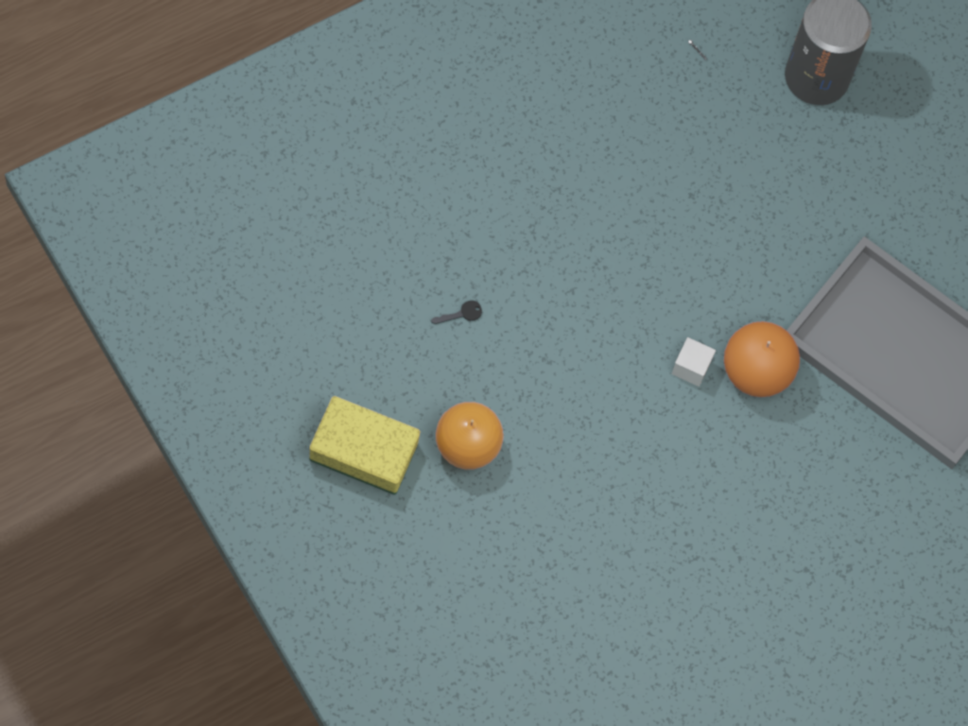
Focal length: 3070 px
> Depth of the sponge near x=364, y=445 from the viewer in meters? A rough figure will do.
~2.8 metres.
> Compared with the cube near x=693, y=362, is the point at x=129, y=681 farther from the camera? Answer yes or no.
Yes.
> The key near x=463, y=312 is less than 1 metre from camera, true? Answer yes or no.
No.
